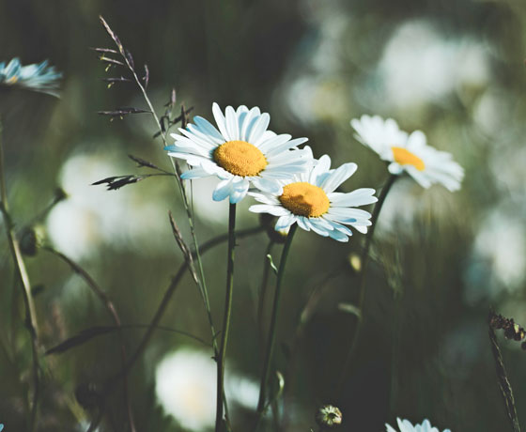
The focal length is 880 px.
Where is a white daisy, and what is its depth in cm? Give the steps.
Pixel: (239, 152)
Edge pixels: (167, 146), (308, 163)
Size in the image = √((308 − 167)² + (163 − 146)²) = 142 px
Real size ≈ 4.6 cm
Depth = focal length × real size ÷ size in the image = 880 × 4.6 ÷ 142 = 28.5 cm
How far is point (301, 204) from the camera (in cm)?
28.3
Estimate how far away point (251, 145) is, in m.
0.29
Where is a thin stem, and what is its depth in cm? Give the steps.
Pixel: (177, 177)
Edge pixels: (101, 19), (217, 351)
Size in the image = √((217 − 101)² + (351 − 19)²) = 352 px
Real size ≈ 11.5 cm
Depth = focal length × real size ÷ size in the image = 880 × 11.5 ÷ 352 = 28.8 cm
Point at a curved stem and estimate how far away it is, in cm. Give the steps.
Pixel: (362, 277)
Edge pixels: (339, 393), (392, 174)
Size in the image = √((392 − 339)² + (393 − 174)²) = 225 px
Real size ≈ 9.0 cm
Depth = focal length × real size ÷ size in the image = 880 × 9.0 ÷ 225 = 35.2 cm
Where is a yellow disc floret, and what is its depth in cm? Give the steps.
Pixel: (239, 158)
Edge pixels: (214, 151), (266, 164)
Size in the image = √((266 − 214)² + (164 − 151)²) = 54 px
Real size ≈ 1.7 cm
Depth = focal length × real size ÷ size in the image = 880 × 1.7 ÷ 54 = 27.7 cm
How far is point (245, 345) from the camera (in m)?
0.51
